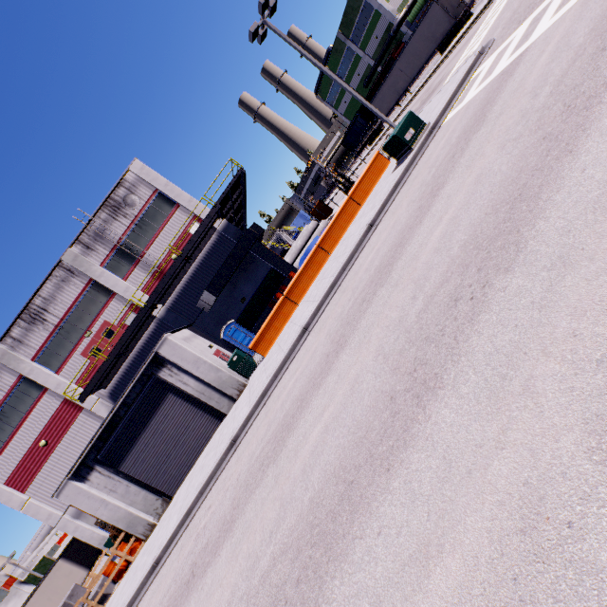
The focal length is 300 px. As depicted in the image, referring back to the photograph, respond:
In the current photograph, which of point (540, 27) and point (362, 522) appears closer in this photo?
point (362, 522)

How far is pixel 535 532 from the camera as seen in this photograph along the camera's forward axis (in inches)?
84.4

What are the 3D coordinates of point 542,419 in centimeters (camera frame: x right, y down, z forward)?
(200, 97, 253)

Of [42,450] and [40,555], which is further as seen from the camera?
[40,555]

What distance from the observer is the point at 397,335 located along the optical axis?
18.1 feet

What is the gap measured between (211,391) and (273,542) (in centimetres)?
1142

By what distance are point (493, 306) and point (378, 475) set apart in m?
2.57

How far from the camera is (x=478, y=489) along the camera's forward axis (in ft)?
8.73

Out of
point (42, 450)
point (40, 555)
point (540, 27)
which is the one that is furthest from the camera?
point (40, 555)

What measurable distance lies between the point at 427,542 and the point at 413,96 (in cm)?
3838

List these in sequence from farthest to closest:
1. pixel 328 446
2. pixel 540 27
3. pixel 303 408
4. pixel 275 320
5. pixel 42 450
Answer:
pixel 42 450
pixel 275 320
pixel 540 27
pixel 303 408
pixel 328 446

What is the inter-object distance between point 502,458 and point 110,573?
20841 mm

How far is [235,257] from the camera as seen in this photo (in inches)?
880

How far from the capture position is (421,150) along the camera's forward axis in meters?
12.8

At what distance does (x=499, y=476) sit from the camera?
2572mm

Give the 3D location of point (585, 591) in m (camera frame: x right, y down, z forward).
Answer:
(1.66, 1.69, 1.78)

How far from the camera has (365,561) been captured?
3260 millimetres

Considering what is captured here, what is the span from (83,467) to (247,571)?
1376 centimetres

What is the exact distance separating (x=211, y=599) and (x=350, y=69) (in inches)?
2812

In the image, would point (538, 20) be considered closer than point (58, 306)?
Yes

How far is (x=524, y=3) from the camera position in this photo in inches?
479

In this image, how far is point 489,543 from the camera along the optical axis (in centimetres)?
235

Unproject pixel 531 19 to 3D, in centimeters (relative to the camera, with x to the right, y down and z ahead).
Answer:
(746, -929, 993)
